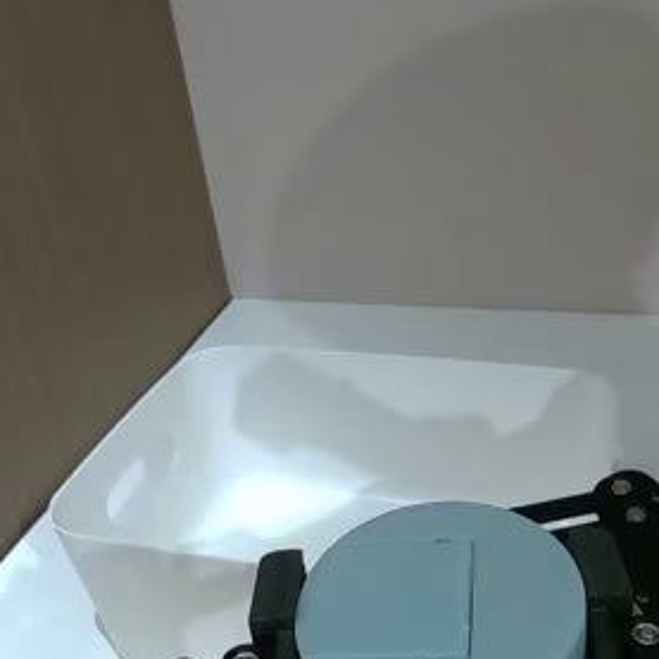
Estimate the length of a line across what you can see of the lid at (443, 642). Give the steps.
Physical size ~ 5.1 cm
Opposite edges: (299, 651), (584, 634)
Size in pixels = sqrt((584 - 299)**2 + (651 - 634)**2) = 286 px
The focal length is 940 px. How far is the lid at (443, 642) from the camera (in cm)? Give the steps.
Distance from the camera = focal length * physical size / size in pixels = 940 * 5.1 / 286 = 16.8 cm
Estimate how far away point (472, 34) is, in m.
0.782
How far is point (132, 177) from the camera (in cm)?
79.5
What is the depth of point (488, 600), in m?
0.172
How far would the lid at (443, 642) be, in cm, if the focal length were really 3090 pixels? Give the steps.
Distance from the camera = focal length * physical size / size in pixels = 3090 * 5.1 / 286 = 55.1 cm
